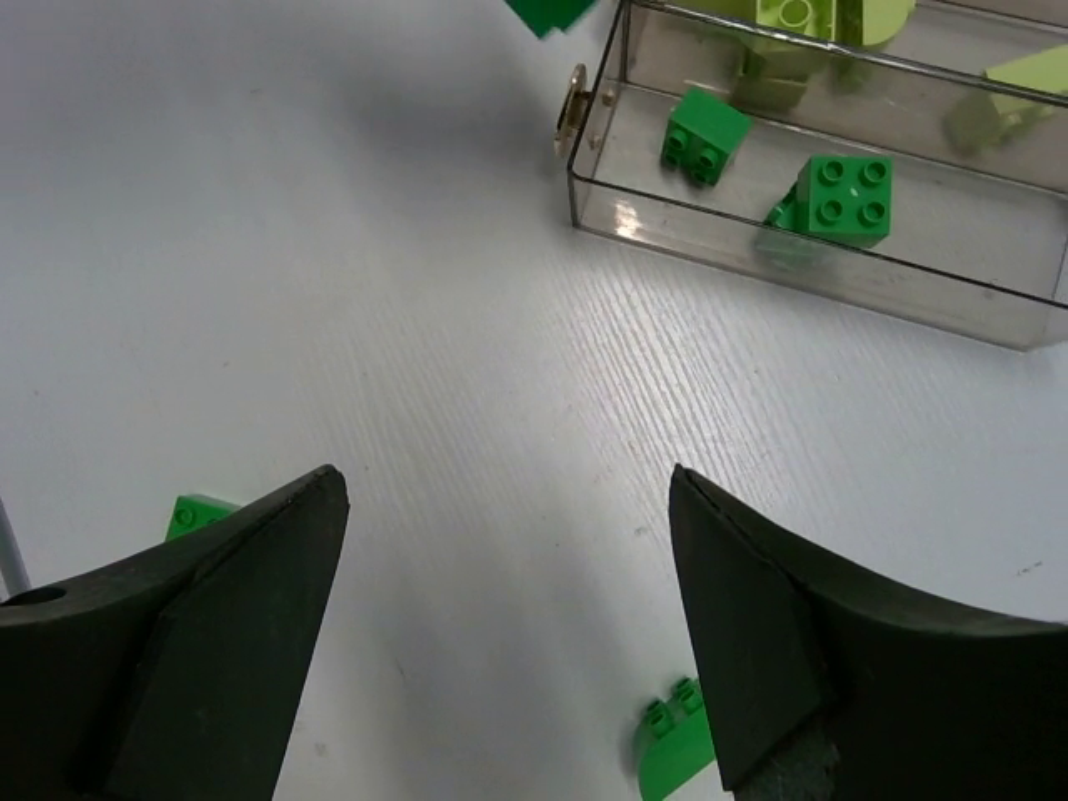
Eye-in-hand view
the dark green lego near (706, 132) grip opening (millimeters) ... 32
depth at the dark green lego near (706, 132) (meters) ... 0.28
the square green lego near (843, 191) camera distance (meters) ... 0.26
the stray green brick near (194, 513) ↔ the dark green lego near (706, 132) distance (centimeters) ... 29
